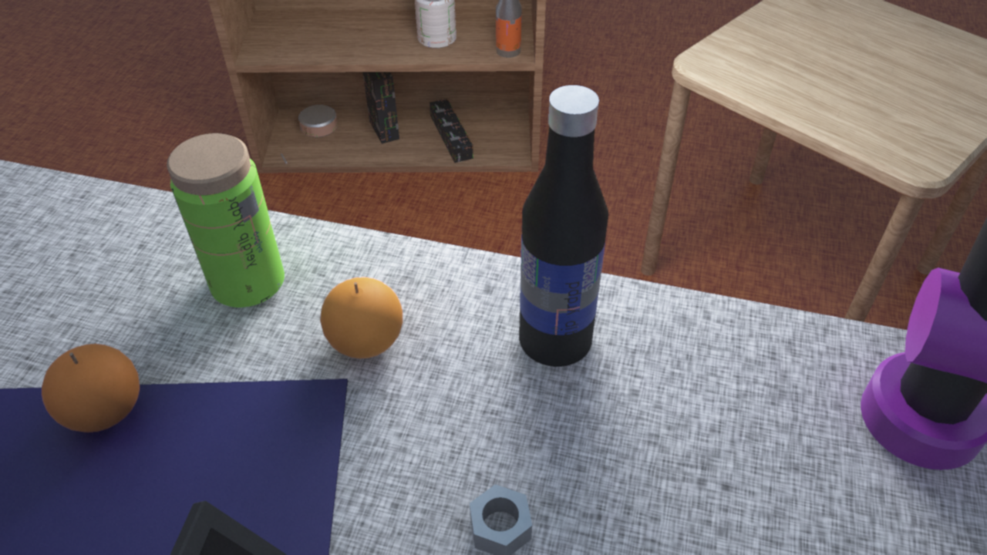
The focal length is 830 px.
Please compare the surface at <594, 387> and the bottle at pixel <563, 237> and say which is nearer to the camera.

the bottle at pixel <563, 237>

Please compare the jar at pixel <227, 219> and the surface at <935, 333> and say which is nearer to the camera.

the surface at <935, 333>

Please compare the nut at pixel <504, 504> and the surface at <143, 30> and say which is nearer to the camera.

the nut at pixel <504, 504>

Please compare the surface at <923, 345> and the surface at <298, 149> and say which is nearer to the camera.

the surface at <923, 345>

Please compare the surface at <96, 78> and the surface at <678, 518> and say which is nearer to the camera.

the surface at <678, 518>

